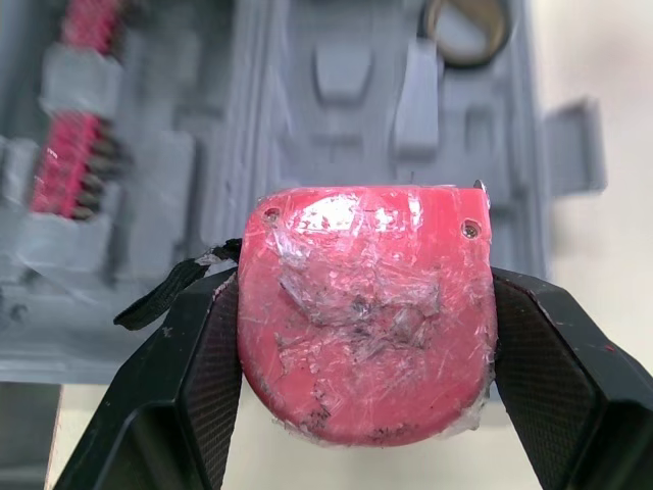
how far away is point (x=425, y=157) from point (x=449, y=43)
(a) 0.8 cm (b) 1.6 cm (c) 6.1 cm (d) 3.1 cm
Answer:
(c)
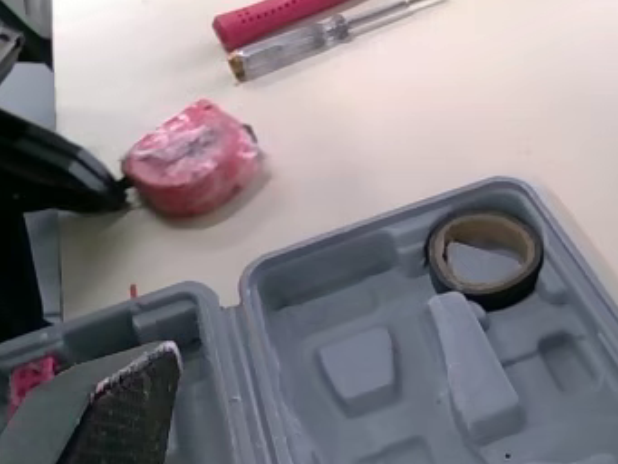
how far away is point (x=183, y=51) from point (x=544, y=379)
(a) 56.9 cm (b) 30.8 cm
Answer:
(b)
